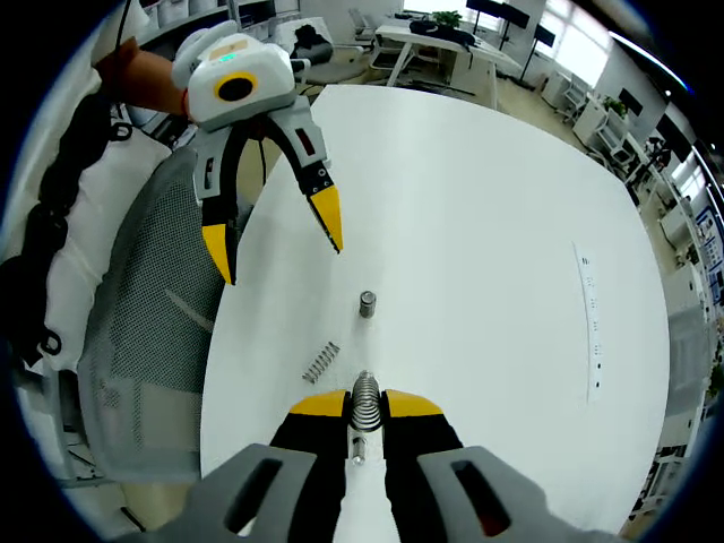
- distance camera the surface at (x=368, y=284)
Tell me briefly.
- The depth is 29.6 cm.
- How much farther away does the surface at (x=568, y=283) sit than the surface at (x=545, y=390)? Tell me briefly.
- Roughly 6.1 cm.
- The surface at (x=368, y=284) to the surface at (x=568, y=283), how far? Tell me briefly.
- About 34.5 cm, straight-line.
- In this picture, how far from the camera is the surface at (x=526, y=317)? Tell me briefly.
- Depth: 28.1 cm.
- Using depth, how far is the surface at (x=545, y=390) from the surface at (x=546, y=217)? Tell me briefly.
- Best guess: 31.2 cm.
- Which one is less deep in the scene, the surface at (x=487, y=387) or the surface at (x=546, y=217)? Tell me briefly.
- The surface at (x=487, y=387), by the look of it.
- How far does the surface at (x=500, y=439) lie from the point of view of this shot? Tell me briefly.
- I'd say 22.0 cm.
